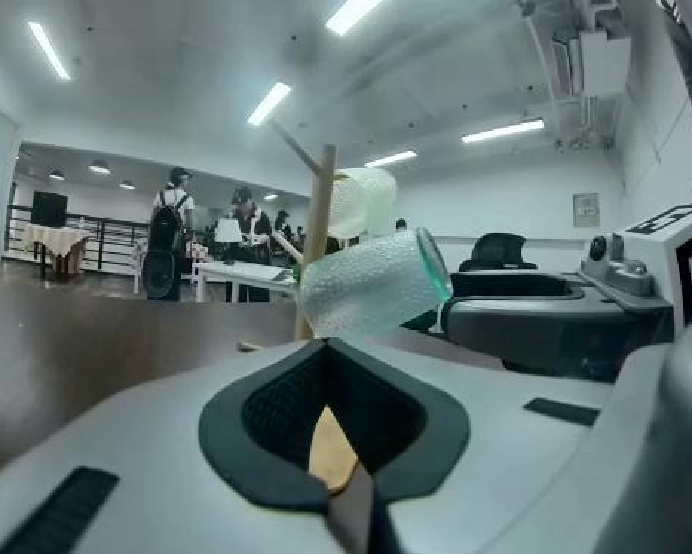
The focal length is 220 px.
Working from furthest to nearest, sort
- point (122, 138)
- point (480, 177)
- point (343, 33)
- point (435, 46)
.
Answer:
point (480, 177)
point (122, 138)
point (435, 46)
point (343, 33)

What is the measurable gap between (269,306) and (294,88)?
150.81 inches

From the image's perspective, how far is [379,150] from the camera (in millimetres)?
4606

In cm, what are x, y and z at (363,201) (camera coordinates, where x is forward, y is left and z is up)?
(24.0, -2.0, 8.3)

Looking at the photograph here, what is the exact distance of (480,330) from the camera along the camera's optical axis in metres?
0.111

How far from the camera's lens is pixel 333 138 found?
4316mm

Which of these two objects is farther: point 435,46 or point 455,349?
point 435,46

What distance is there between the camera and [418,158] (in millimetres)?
4633

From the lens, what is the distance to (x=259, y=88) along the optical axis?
2753 millimetres

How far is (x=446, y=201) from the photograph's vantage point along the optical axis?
15.058ft

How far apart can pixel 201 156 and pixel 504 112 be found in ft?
17.920

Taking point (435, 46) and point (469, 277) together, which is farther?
point (435, 46)

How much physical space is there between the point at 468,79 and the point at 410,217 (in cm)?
326.3

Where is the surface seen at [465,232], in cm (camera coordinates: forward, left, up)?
(436.2, -248.2, 84.2)

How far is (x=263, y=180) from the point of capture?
421.1 centimetres

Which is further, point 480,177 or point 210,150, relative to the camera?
point 480,177

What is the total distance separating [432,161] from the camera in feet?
14.931

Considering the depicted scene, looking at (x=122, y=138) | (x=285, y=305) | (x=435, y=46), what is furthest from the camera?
(x=122, y=138)

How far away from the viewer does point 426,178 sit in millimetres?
4847

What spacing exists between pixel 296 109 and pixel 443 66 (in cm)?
265.6

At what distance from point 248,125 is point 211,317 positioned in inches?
184.61

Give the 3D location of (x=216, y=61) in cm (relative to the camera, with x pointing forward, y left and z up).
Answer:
(204.1, 190.1, 316.5)

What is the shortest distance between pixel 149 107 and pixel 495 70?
5594mm
